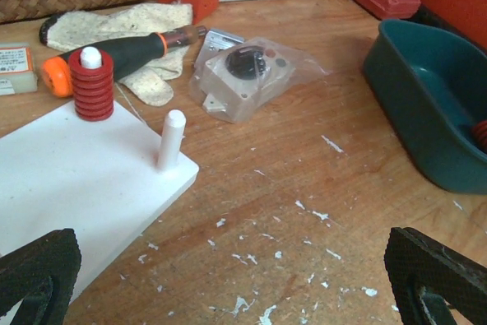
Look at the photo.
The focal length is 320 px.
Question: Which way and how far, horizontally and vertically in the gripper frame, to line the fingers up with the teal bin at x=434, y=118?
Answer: The alignment correction needed for the teal bin at x=434, y=118 in the gripper frame is 19.9 cm to the right and 5.2 cm down.

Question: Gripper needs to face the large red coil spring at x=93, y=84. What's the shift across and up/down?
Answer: 9.9 cm to the left and 0.4 cm up, roughly.

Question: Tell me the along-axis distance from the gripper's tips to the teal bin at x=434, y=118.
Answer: It's 21.8 cm.

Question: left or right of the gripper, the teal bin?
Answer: For the teal bin, it's right.

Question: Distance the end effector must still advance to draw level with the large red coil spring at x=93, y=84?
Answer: Approx. 14.6 cm.

